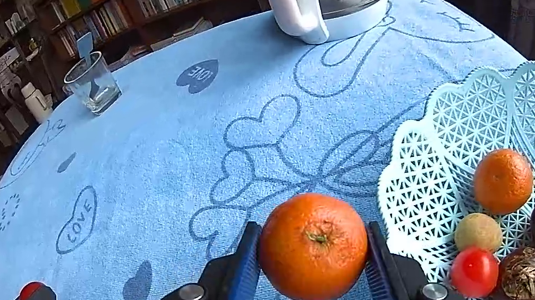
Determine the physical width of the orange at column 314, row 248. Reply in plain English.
Around 3.6 centimeters, I'd say.

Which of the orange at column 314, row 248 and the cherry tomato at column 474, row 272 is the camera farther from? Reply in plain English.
It would be the cherry tomato.

